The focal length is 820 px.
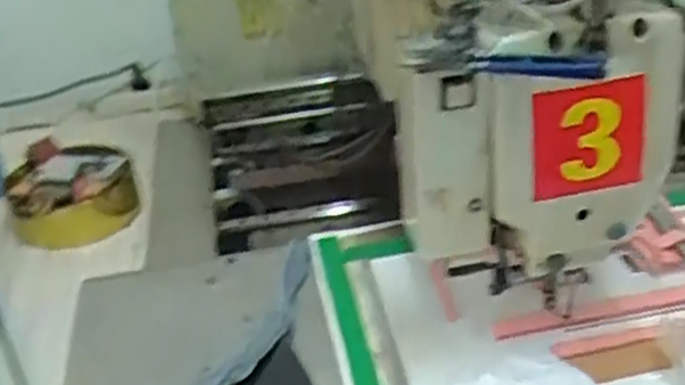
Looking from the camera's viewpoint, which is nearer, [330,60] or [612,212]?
[612,212]

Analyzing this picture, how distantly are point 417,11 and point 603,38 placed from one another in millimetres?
142

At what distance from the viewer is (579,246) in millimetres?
512

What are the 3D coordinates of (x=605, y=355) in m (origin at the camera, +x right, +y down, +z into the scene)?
(0.183, 0.113, 0.563)

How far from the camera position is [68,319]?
0.646 metres

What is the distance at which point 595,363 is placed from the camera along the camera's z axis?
559 millimetres

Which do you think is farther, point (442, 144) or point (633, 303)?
point (633, 303)

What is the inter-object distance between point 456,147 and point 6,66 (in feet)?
3.325

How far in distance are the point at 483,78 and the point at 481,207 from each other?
3.43 inches

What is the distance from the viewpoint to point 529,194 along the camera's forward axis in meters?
0.477

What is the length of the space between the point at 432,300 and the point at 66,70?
85.3cm

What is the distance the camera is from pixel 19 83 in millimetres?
1293

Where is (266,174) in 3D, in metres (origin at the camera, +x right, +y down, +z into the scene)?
(-0.080, -0.019, 0.864)

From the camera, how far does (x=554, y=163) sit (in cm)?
47.3

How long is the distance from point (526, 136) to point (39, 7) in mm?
952

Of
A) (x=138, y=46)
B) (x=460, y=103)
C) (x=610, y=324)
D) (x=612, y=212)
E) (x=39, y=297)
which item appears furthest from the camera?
(x=138, y=46)

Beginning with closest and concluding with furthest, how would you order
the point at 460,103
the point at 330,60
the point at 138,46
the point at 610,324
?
1. the point at 460,103
2. the point at 610,324
3. the point at 330,60
4. the point at 138,46

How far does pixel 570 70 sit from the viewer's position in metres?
0.418

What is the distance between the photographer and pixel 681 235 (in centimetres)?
65.2

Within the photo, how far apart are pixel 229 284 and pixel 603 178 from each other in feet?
1.066

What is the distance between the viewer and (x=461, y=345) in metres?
0.604

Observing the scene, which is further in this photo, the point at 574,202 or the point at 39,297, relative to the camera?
the point at 39,297

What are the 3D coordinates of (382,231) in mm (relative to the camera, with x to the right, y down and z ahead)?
(34, 33, 693)
